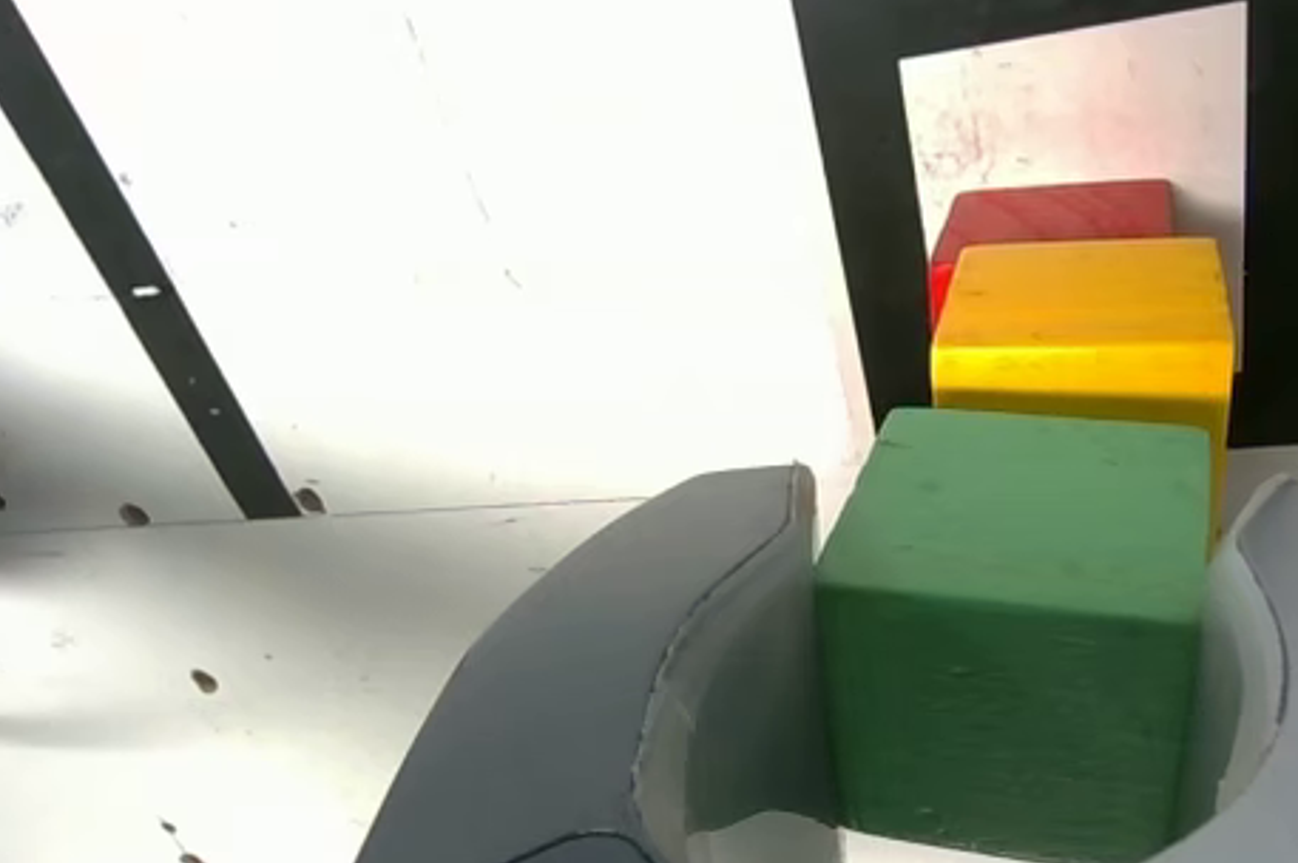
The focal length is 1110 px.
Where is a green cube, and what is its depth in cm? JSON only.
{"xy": [1009, 572], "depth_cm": 11.1}
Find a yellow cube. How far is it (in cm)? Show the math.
Location: (1072, 330)
Endpoints: (936, 341), (1230, 375)
Size in pixels = √((1230 - 936)² + (375 - 341)²) = 296 px
Actual size ≈ 3.9 cm
Depth = focal length · actual size / size in pixels = 1110 · 3.9 / 296 = 14.6 cm
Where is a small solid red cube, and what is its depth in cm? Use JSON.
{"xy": [1086, 208], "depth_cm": 20.8}
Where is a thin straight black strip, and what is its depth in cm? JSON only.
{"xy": [214, 415], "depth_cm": 29.7}
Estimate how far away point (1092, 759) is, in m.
0.114
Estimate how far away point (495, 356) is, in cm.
26.6
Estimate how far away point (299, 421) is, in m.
0.292
